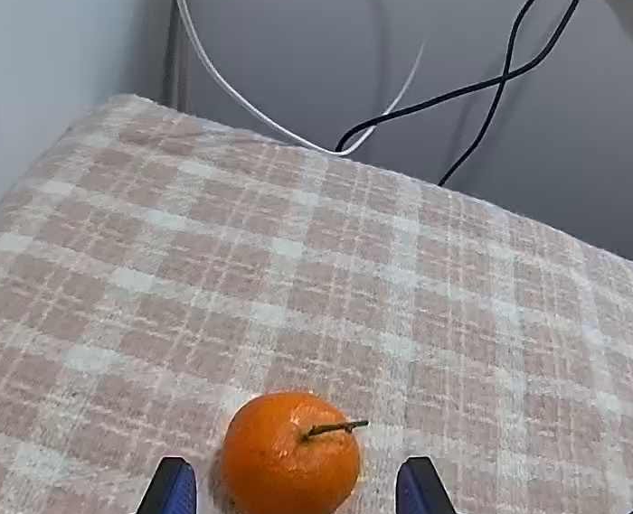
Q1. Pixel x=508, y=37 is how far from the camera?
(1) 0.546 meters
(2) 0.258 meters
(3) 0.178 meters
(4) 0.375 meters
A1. 4

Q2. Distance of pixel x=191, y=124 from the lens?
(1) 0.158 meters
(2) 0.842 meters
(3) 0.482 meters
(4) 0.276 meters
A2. 4

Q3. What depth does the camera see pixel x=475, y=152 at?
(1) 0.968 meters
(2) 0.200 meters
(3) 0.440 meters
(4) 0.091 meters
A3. 3

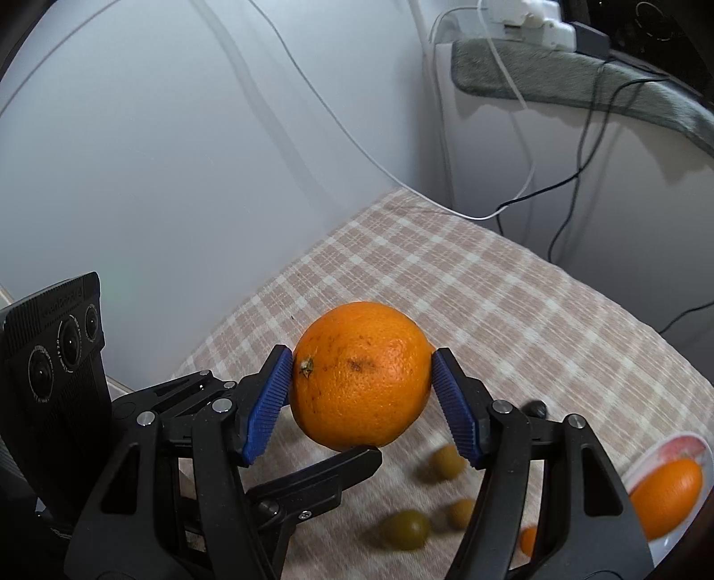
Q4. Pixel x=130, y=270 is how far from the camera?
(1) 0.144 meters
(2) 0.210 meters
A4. 2

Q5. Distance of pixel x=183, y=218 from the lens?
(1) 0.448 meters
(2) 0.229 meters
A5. 2

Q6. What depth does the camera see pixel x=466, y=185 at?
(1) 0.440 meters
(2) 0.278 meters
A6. 1

